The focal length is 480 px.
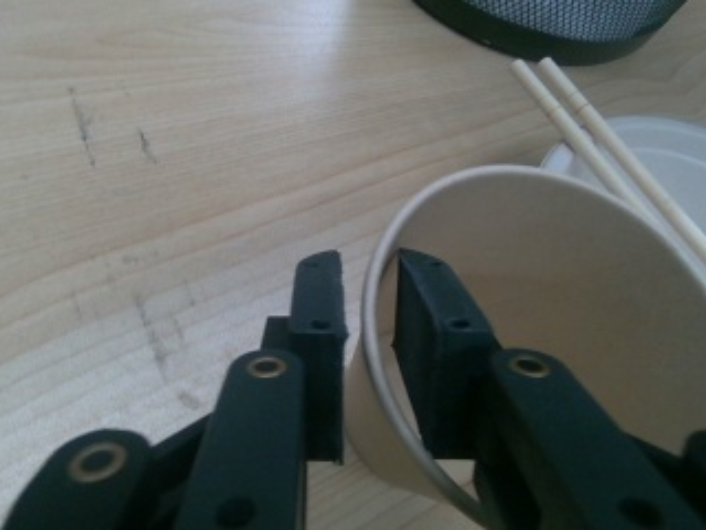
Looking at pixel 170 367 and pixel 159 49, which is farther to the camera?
pixel 159 49

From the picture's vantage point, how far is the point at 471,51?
270mm

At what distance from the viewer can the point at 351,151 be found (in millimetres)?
216

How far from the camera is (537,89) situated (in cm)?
18.6

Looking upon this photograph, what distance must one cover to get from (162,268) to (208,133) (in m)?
0.067

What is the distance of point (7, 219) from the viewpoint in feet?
0.539

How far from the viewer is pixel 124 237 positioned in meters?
0.172

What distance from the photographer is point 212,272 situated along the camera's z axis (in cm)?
17.4

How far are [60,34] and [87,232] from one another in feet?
0.357

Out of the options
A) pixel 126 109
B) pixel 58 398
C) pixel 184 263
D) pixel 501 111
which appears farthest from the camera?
pixel 501 111

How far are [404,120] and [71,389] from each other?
181mm

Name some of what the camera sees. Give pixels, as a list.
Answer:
- cup (565,321)

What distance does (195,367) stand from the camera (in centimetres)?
15.7

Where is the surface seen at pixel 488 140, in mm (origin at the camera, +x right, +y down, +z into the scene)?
(66, -61, 241)

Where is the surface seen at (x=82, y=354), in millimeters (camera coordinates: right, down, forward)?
(-89, 29, 150)

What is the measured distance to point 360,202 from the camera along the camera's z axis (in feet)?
0.672

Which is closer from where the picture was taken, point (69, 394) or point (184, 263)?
point (69, 394)

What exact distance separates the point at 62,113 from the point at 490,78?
0.693 ft
